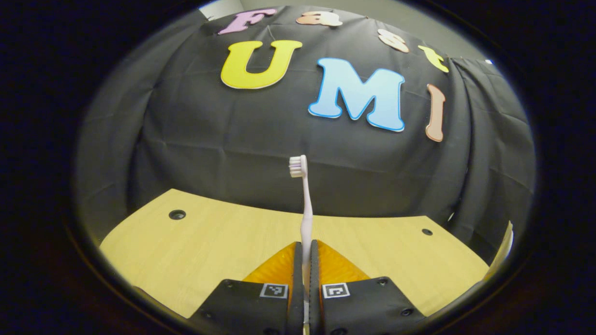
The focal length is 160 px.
Query: Estimate how far the surface at x=435, y=176 lies from the surface at x=399, y=108 in the physical scene.
Result: 17.2 inches
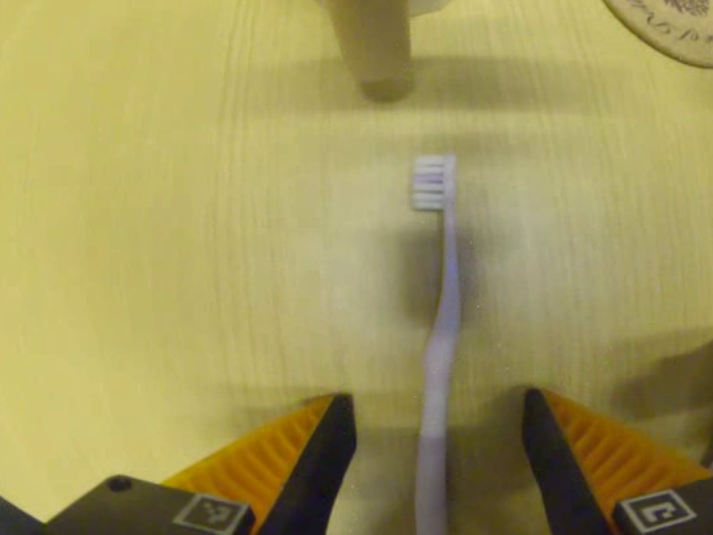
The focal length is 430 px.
Query: Estimate how far the toothbrush at x=439, y=336 lies from the desktop at x=109, y=244 in the physical scene.
Result: 5.3 inches
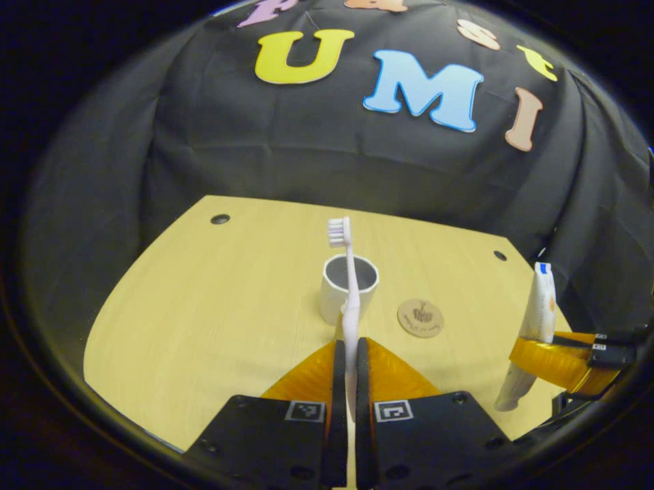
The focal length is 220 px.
Query: Estimate how far the worktop at x=193, y=320 lies from the surface at x=312, y=309 in the physical scene.
Result: 9.2 inches
